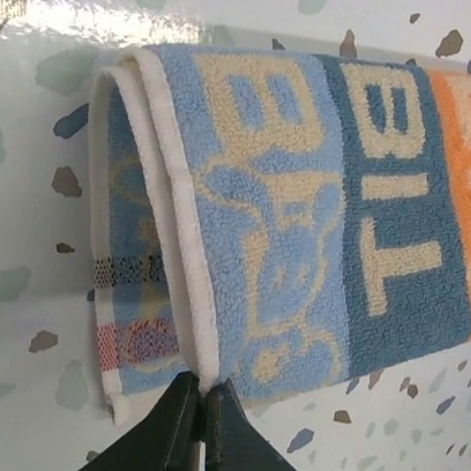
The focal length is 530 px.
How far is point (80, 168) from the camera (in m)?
0.170
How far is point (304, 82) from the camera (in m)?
0.166
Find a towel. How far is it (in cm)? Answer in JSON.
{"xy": [315, 220], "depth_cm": 16.1}
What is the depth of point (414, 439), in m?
0.356
